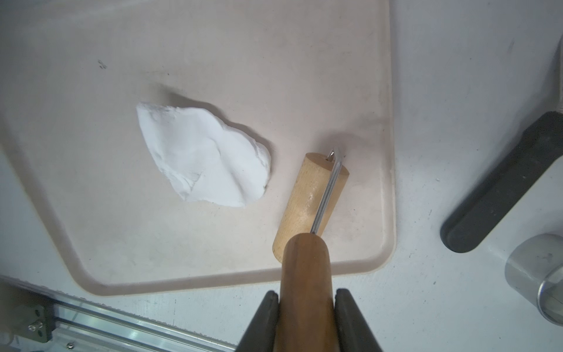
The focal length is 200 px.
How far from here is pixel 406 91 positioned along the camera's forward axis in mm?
172

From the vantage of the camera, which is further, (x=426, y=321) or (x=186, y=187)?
(x=426, y=321)

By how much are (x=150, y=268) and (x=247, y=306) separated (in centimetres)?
13.1

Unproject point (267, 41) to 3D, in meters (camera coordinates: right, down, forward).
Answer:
(-0.020, -0.114, 0.169)

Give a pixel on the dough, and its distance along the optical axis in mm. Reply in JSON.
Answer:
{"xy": [204, 158], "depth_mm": 182}

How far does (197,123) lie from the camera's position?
0.572 ft

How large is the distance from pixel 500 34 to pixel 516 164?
0.328 ft

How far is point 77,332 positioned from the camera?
281 millimetres

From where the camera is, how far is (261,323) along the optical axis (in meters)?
0.069

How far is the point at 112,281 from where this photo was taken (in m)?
0.259

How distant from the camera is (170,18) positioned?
0.170 m

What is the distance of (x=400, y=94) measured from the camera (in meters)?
0.173

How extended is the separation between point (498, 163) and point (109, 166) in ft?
1.271

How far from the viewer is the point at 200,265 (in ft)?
0.779

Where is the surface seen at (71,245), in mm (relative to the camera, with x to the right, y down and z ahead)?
(-273, 73, 246)

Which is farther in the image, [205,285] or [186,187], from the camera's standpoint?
[205,285]

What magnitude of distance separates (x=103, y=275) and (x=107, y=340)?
0.327 feet

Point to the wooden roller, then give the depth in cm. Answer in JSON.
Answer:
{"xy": [304, 198], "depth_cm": 15.4}
